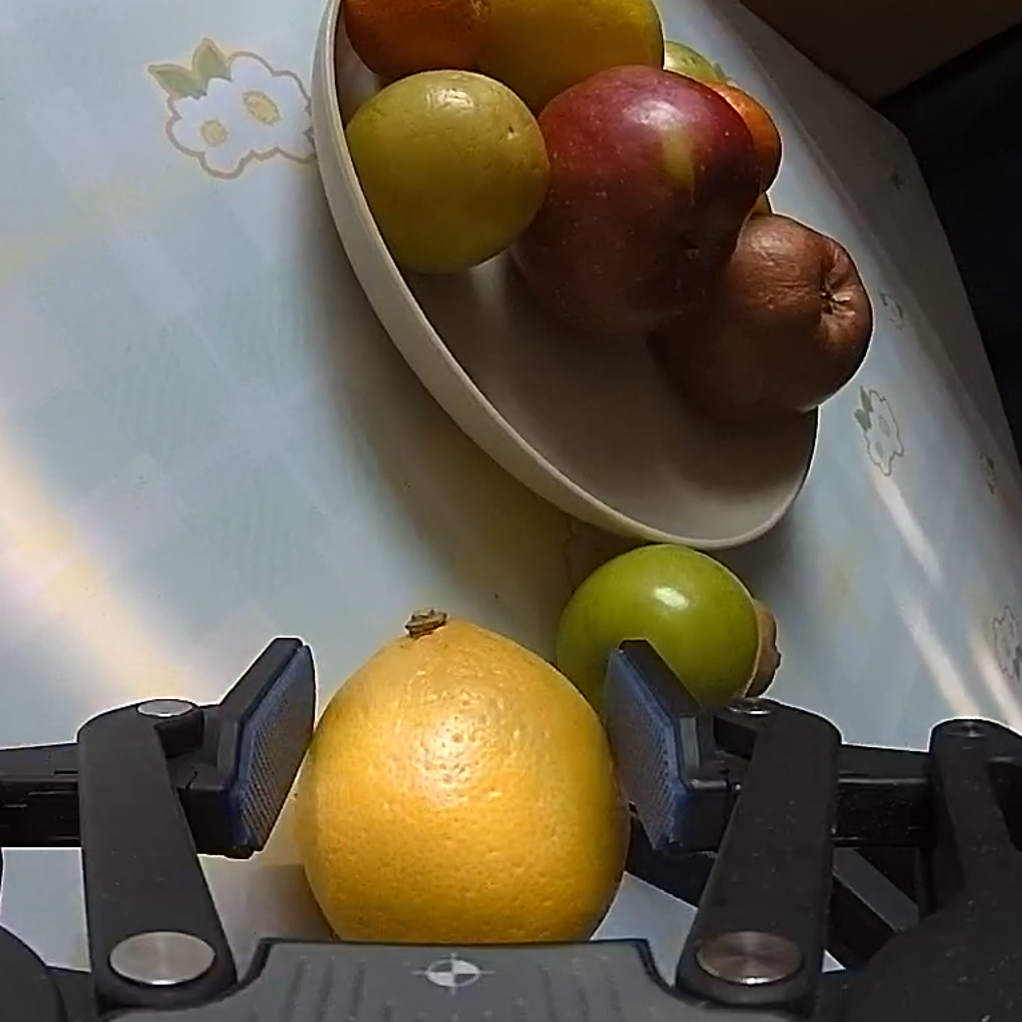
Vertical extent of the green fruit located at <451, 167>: 46 mm
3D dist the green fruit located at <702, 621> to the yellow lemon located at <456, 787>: 92 mm
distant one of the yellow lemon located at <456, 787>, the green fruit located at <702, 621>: the green fruit
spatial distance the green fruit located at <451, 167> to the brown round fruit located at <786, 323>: 110 mm
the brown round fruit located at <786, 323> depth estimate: 262 mm
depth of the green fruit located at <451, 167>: 206 mm
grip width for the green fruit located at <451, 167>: 41 mm
